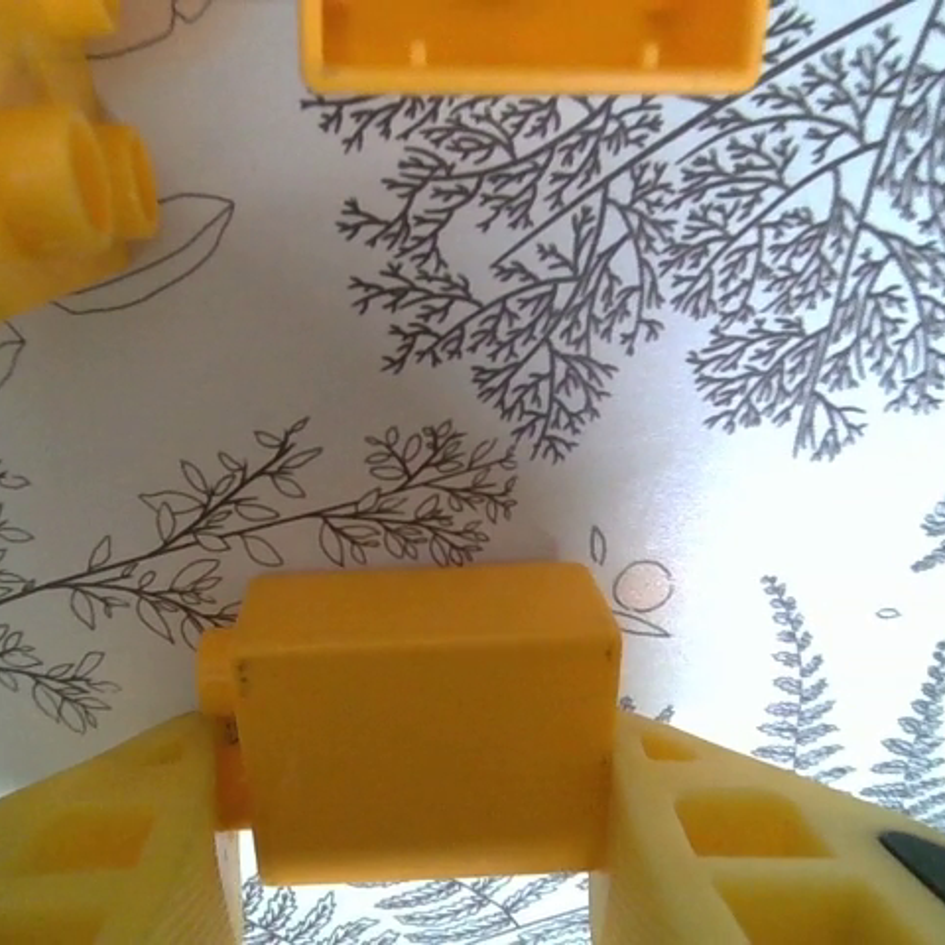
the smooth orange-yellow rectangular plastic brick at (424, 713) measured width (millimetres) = 38
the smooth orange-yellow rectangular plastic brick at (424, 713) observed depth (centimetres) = 7.7
